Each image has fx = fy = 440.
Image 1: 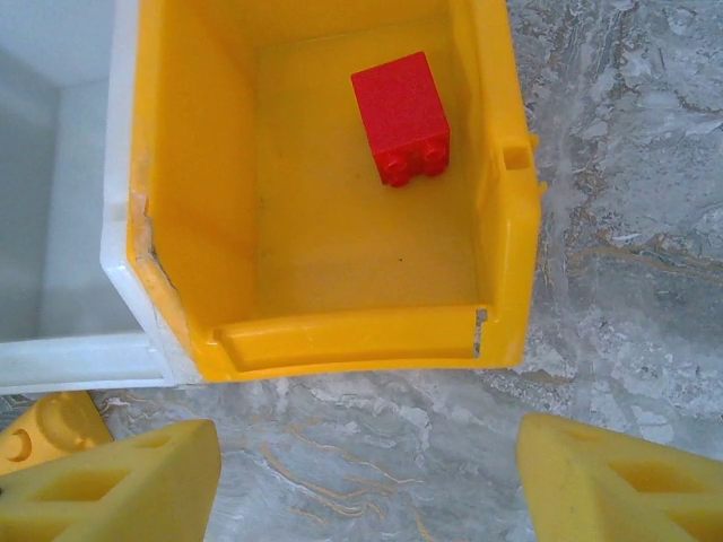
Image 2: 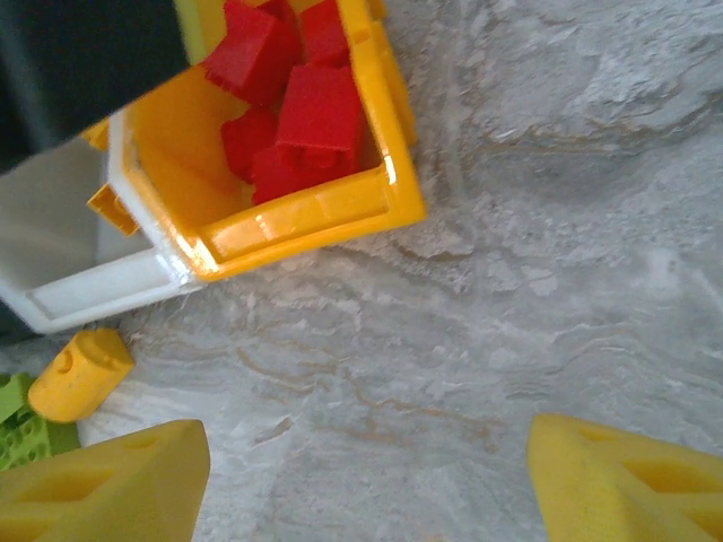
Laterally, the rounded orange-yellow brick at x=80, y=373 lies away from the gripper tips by 160 millimetres left.
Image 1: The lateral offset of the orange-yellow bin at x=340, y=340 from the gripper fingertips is 9 millimetres left.
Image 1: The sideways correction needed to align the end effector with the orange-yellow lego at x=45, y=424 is 137 millimetres left.
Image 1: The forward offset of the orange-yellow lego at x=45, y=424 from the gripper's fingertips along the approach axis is 73 millimetres.
